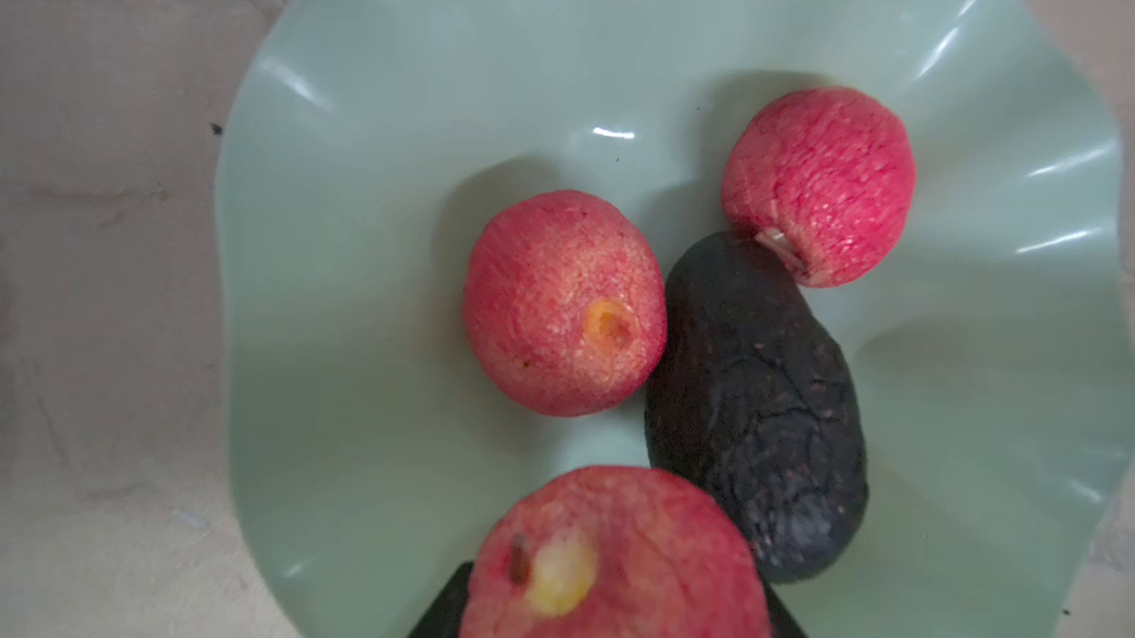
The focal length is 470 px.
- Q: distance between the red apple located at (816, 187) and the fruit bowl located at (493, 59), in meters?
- 0.093 m.
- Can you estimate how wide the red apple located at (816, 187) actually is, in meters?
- 0.054 m.
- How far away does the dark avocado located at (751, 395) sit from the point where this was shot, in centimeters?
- 11.5 cm.
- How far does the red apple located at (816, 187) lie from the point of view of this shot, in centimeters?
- 13.1 cm.
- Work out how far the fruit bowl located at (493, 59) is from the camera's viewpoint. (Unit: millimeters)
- 123 mm.
